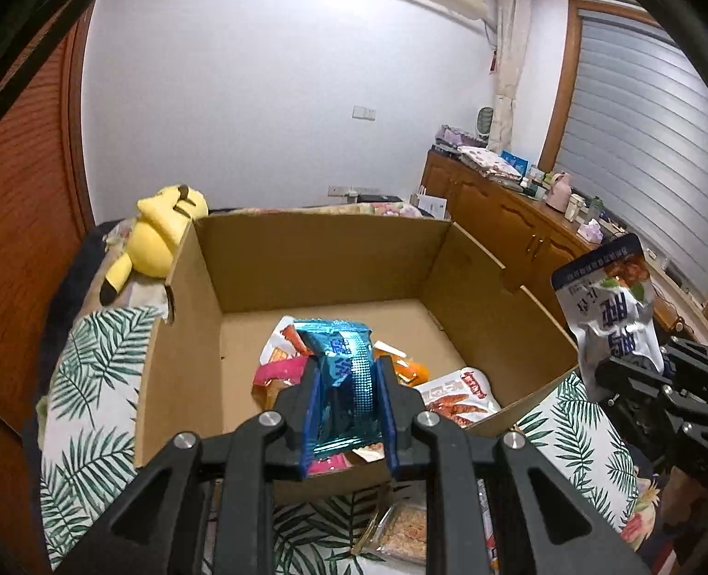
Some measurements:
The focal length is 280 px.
Query: Work out how far the spot at column 550, row 305 is from the camera's viewpoint.
Result: 48.0 in.
Query: What's nearer the camera in this picture, the spot at column 373, row 453 or the spot at column 556, row 303?
Result: The spot at column 373, row 453.
Query: how far behind the spot at column 248, row 408, depth-wise, is the spot at column 272, row 219?
Result: 1.6 in.
Query: Next, the distance between the spot at column 388, row 78 and the spot at column 248, row 408.
Result: 81.9 in.
Query: how far is the spot at column 556, row 303 from the spot at column 447, row 203 in real life
Result: 42.6 in.
